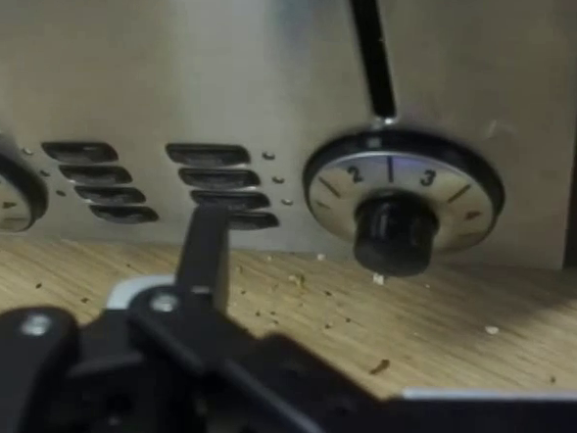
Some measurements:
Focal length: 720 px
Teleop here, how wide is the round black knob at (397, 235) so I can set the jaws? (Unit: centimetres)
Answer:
1.9 centimetres
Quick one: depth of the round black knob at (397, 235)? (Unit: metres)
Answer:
0.174 metres
